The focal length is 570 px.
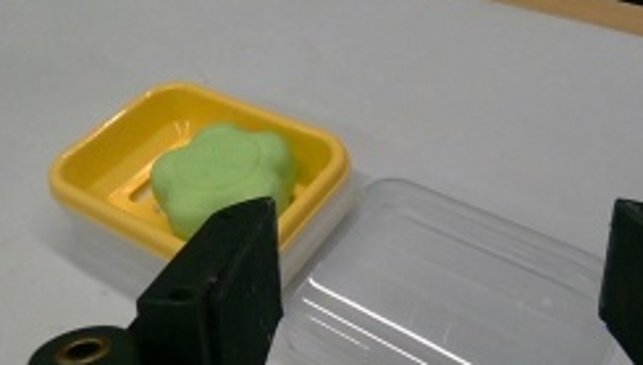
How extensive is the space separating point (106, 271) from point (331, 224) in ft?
0.367

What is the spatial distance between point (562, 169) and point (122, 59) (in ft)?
1.004

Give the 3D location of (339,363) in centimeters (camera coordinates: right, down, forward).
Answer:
(0.8, 7.4, 23.1)

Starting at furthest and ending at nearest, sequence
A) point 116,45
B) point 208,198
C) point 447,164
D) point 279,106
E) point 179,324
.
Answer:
1. point 116,45
2. point 279,106
3. point 447,164
4. point 208,198
5. point 179,324

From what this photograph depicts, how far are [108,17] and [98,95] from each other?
0.337 feet

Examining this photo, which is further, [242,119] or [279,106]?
[279,106]

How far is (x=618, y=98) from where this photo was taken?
325 mm

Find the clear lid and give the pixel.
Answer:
(447, 313)

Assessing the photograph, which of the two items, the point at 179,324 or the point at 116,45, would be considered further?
the point at 116,45

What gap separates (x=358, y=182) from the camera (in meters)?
0.305

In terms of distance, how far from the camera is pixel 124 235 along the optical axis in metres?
0.259

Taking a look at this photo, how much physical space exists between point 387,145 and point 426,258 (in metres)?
0.083

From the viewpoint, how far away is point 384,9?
43.0 centimetres

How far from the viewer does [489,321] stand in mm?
234

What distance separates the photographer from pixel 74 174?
0.295 m

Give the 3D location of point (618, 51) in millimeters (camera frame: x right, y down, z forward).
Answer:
(195, -87, 358)

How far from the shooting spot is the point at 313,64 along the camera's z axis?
389 mm

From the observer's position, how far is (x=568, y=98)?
33.1cm

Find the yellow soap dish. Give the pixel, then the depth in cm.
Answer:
(119,158), 31.5 cm
